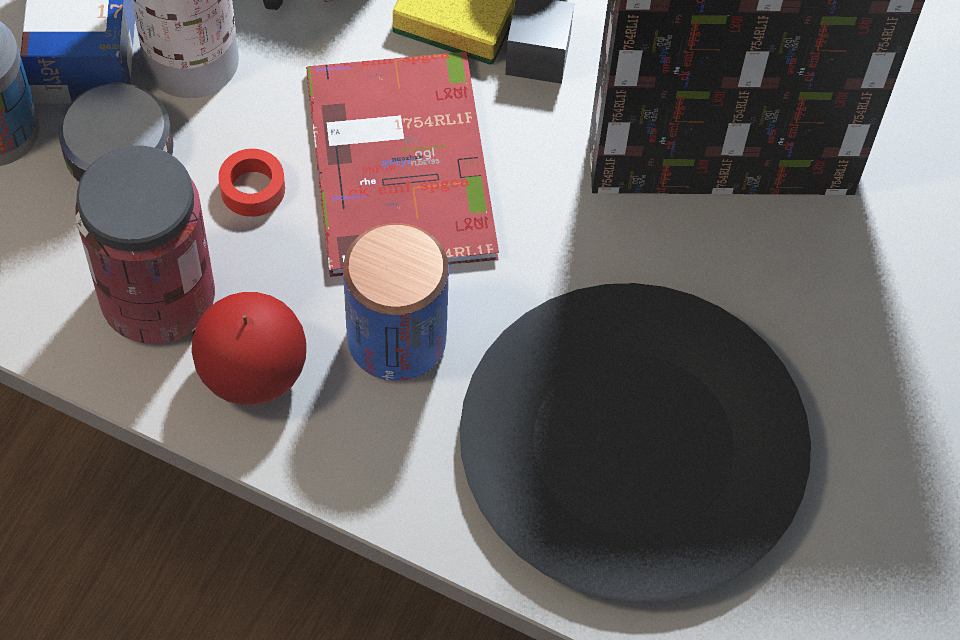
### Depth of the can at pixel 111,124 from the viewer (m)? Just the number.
1.55

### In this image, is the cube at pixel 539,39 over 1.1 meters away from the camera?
Yes

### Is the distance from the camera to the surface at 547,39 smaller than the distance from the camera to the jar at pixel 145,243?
No

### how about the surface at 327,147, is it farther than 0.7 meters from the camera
Yes

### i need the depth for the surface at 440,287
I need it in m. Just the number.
1.40

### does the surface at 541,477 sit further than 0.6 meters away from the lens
Yes

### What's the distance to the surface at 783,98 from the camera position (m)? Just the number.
1.46

